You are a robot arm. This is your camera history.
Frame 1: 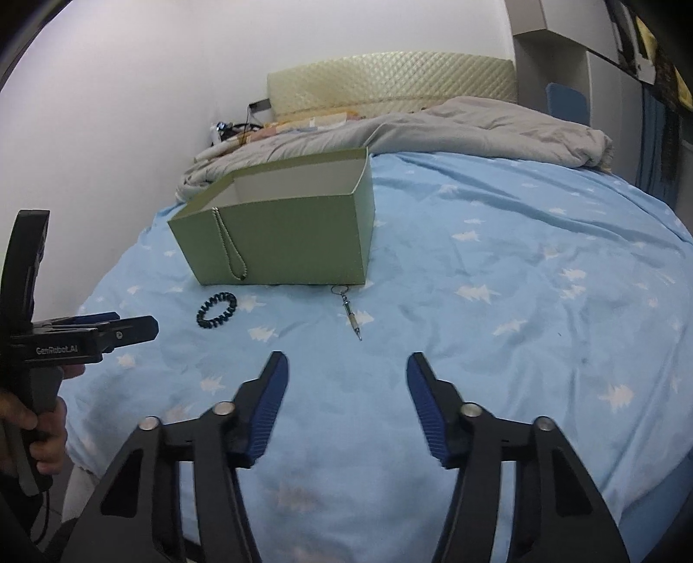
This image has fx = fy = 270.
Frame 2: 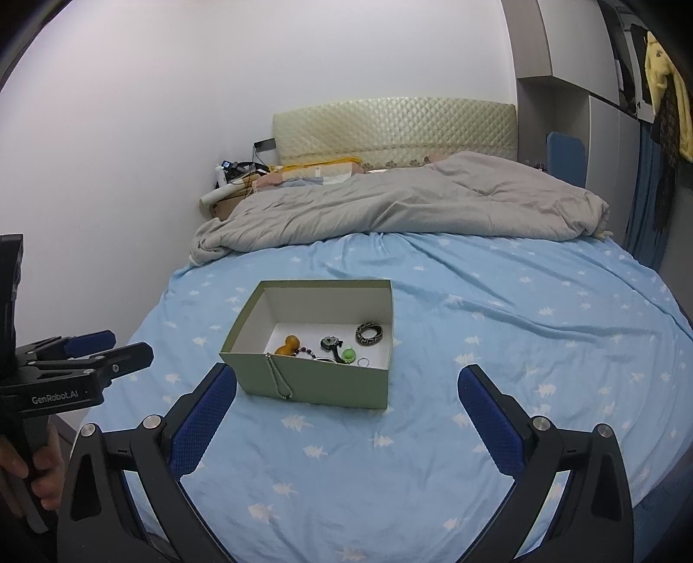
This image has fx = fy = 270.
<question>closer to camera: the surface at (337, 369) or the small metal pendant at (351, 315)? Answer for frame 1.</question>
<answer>The surface at (337, 369)</answer>
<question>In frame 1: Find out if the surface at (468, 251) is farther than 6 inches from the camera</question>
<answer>Yes</answer>
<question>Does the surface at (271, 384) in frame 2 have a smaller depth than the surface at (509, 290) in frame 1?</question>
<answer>No</answer>
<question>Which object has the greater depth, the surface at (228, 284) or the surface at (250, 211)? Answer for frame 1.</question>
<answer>The surface at (228, 284)</answer>
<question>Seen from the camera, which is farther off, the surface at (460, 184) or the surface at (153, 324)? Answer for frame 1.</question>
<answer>The surface at (460, 184)</answer>
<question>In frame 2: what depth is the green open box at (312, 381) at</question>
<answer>Approximately 13.8 inches</answer>
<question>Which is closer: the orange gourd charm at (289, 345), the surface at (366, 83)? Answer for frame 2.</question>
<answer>The orange gourd charm at (289, 345)</answer>
